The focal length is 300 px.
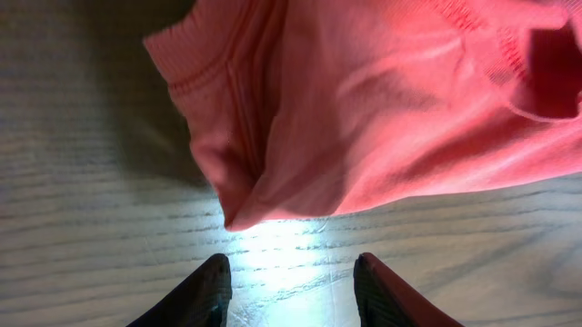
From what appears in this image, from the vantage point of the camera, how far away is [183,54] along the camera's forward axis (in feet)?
0.283

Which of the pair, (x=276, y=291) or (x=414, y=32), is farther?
(x=276, y=291)

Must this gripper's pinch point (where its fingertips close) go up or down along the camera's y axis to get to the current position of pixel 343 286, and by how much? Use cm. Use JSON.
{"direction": "down", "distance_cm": 2.9}

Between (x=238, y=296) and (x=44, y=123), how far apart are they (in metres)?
0.103

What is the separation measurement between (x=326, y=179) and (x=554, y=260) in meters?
0.184

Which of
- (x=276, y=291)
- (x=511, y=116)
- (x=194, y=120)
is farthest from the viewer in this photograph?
(x=276, y=291)

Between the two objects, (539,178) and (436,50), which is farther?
(539,178)

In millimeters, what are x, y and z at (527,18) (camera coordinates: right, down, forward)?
(85, -53, 106)

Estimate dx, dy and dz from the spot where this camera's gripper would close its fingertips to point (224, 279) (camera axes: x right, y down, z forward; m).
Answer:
(-0.020, 0.001, -0.007)

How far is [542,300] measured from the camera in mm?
198

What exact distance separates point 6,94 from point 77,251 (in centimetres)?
6.0

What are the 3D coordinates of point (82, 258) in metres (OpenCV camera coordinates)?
(-0.083, 0.037, 0.114)

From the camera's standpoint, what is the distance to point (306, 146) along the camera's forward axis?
95 millimetres

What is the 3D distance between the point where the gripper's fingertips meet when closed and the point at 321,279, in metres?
0.058

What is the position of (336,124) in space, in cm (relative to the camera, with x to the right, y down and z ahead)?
(1.4, -1.3, 9.6)

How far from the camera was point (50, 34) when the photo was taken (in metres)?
0.087

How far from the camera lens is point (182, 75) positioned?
0.088 m

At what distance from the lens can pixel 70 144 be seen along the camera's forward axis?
0.099 m

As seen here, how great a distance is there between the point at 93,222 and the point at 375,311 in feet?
0.340

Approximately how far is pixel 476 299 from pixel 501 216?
0.060 m

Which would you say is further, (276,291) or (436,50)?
(276,291)

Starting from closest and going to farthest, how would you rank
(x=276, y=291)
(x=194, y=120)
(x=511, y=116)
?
(x=194, y=120), (x=511, y=116), (x=276, y=291)

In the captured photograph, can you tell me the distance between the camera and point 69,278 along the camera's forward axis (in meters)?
0.116

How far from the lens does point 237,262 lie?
5.18 inches

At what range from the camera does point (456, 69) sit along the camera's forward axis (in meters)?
0.108

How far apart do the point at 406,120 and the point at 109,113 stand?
0.333ft

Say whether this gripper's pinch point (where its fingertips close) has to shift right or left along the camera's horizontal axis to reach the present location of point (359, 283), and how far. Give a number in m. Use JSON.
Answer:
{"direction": "right", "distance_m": 0.022}
